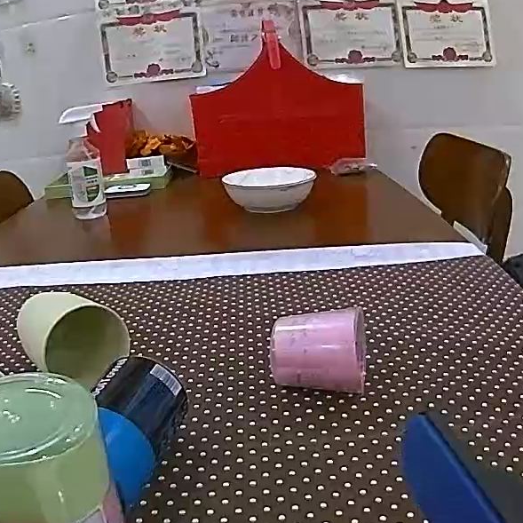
For the white bowl located at (x=265, y=190) versus the pink cup in the camera frame, the vertical direction is up.
the white bowl located at (x=265, y=190) is the destination; in depth from the camera, the pink cup goes farther
